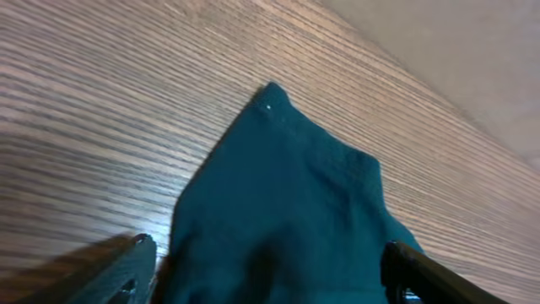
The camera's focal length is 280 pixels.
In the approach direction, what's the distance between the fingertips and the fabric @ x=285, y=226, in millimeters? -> About 36 millimeters along the axis.
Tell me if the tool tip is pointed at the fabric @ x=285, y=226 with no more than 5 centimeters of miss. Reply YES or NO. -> YES
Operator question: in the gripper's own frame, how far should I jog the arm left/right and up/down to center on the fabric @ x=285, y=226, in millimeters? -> The gripper should go 8 millimeters to the right and 22 millimeters down.
